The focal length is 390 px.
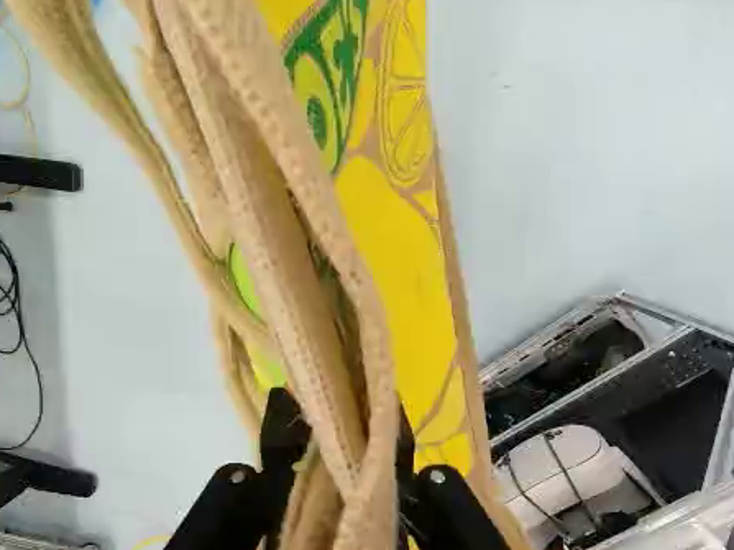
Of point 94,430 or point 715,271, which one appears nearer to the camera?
point 715,271

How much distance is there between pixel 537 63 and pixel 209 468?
122.5cm

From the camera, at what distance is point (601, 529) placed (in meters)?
0.44

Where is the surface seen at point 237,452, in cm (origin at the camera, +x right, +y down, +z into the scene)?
(-35.5, 48.6, 100.9)

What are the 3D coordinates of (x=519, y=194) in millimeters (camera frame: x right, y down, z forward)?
(309, -161, 849)

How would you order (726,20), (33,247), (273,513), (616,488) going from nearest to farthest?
(273,513) → (616,488) → (726,20) → (33,247)

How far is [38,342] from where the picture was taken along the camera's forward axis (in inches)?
40.02

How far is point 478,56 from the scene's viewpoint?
817 mm

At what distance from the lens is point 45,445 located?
42.07 inches

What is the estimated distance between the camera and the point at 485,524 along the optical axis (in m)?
0.11

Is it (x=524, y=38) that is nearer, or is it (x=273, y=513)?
(x=273, y=513)

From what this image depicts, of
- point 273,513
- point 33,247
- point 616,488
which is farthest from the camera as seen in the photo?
point 33,247

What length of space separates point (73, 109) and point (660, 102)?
1.25 meters

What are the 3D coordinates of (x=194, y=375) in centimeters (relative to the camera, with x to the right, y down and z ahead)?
(-45.4, 26.3, 97.9)

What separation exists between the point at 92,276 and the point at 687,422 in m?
1.23

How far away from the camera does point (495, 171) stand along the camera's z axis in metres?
0.84

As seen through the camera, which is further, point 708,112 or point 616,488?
point 708,112

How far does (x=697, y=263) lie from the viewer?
82.8cm

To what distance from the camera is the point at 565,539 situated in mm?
453

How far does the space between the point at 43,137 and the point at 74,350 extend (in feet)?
1.82

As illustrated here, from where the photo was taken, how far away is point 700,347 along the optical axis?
21.25 inches

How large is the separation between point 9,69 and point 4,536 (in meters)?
1.36

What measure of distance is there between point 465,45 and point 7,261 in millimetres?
1244
